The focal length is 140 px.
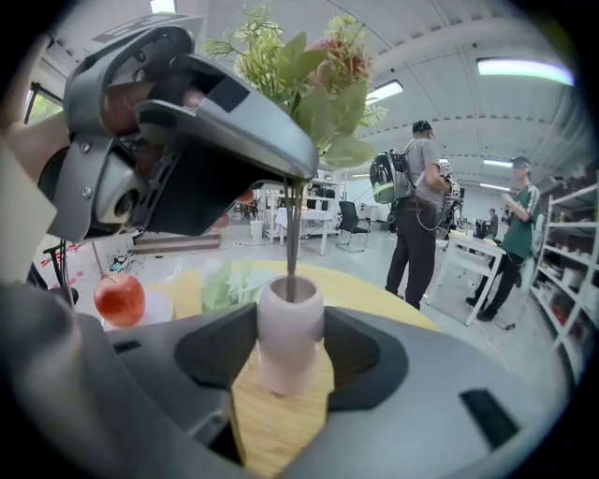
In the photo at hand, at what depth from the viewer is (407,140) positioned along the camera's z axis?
257.8cm

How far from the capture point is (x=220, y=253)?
2.338 metres

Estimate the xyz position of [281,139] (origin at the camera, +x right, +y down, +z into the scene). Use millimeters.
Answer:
(-7, -65, 82)

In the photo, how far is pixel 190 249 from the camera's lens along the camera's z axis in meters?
2.363

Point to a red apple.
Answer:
[118,297]

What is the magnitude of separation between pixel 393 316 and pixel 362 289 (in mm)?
102

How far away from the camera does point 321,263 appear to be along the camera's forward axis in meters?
2.136

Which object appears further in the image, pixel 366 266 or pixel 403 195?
pixel 366 266

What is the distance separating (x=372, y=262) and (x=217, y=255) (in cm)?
265.2

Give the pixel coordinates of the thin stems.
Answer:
[292,234]

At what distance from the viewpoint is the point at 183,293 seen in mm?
242

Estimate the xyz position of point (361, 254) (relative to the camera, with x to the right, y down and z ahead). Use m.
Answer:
(1.359, 0.304, 2.605)

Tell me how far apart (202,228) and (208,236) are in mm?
3239

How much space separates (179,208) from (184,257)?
2.617 metres

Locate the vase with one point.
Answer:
(290,336)

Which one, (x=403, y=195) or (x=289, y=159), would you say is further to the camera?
(x=403, y=195)

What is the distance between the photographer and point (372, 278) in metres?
1.728

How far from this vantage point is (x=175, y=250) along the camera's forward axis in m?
2.250

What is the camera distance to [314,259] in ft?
7.438

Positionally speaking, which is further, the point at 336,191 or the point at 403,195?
the point at 336,191
